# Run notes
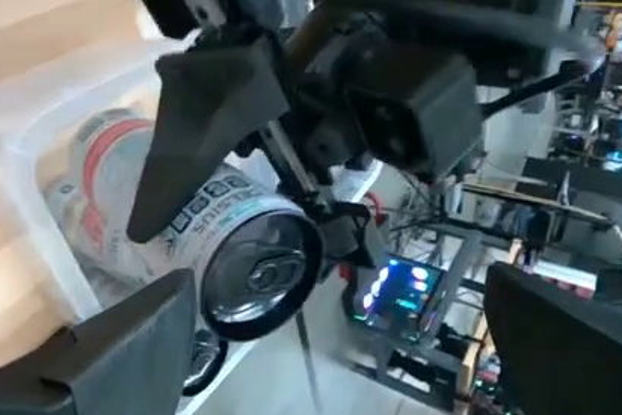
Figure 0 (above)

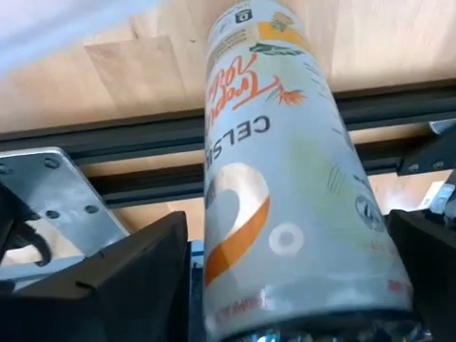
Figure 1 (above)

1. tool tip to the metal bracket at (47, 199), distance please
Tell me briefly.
About 197 mm from the metal bracket at (47, 199).
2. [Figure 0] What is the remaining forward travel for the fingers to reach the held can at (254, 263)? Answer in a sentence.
I'd say 70 mm.
